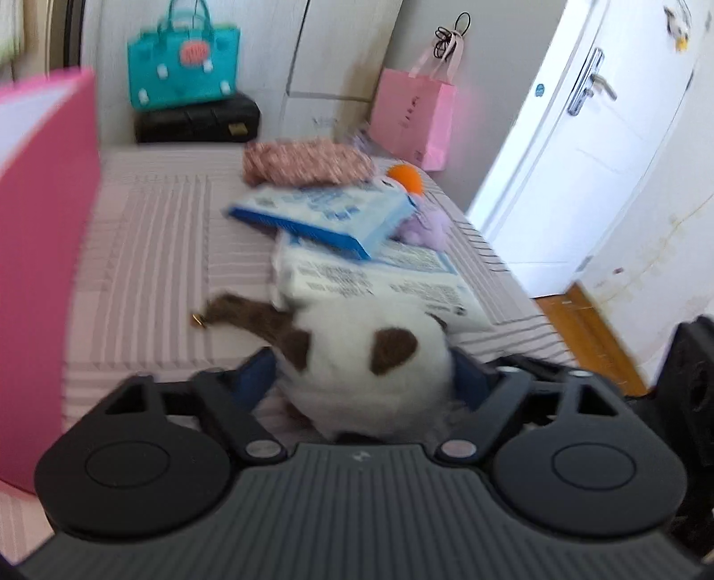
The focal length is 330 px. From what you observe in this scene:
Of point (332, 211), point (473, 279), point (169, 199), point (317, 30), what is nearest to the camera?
point (332, 211)

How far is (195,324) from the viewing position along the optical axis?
0.589 feet

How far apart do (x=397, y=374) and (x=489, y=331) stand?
150 millimetres

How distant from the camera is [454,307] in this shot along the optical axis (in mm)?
198

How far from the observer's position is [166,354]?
0.159 m

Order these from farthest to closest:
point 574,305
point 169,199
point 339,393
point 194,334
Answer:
point 574,305, point 169,199, point 194,334, point 339,393

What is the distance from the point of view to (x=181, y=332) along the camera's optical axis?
0.173 meters

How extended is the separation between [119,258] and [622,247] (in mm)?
1737

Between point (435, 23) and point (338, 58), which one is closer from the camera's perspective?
point (435, 23)

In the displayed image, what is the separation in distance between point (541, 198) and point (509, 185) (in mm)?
177

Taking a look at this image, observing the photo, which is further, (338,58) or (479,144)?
(338,58)

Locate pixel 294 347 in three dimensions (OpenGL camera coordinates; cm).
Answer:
(-2.7, -3.0, -13.5)

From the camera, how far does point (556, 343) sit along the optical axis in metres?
0.263

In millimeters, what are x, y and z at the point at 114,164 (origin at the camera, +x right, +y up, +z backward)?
(-253, 114, -261)

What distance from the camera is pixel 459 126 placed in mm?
819

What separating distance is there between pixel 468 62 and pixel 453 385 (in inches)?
36.21

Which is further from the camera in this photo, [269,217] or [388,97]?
[388,97]

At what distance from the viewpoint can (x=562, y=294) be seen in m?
1.529

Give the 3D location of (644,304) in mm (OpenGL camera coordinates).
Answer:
(1312, -135, -1113)

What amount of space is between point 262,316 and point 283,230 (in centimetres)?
7.4

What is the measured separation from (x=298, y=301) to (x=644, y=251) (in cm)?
162.6

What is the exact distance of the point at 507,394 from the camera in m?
0.085

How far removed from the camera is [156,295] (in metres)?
0.184
